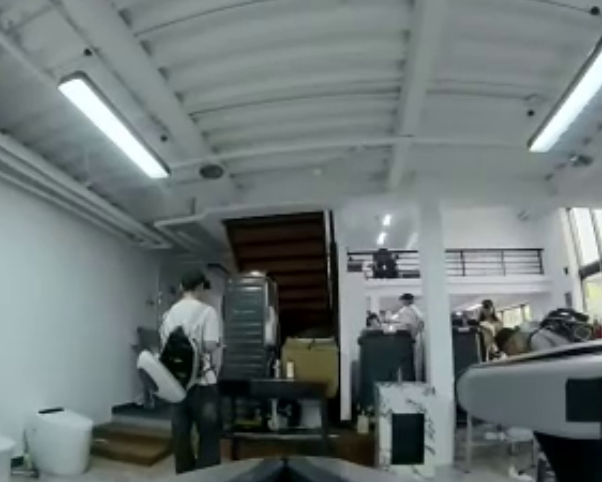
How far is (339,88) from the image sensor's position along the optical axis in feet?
7.335

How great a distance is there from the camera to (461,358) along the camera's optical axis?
292.6 cm

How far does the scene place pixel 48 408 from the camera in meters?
2.169

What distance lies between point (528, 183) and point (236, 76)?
3.170 m

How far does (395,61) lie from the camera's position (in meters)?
1.995

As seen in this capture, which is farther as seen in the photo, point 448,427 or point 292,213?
point 292,213

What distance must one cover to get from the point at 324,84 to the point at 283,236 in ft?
7.031

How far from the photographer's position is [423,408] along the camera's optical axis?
2.213 metres

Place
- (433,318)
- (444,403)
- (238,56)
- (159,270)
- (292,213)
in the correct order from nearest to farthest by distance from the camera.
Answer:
(238,56) → (444,403) → (433,318) → (292,213) → (159,270)

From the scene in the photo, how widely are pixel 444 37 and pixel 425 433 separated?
2.729 metres

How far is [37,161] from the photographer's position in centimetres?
211.3

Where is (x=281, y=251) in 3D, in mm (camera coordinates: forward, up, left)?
(4205, -135, 249)

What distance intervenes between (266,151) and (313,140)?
0.476 m

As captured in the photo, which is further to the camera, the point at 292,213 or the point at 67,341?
the point at 292,213

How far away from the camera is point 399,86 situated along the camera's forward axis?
86.86 inches

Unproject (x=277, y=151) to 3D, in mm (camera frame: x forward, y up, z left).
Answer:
(2549, 709, 179)

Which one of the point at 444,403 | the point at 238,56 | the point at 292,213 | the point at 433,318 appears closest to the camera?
the point at 238,56

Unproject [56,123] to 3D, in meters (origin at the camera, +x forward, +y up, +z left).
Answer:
(2.200, 1.023, 1.912)

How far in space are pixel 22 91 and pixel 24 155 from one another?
1.553ft

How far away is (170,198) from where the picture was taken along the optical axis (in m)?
3.558

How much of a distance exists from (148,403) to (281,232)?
269.4 centimetres

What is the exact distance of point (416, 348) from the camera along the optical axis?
3.277m

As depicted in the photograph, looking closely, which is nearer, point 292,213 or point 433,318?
point 433,318
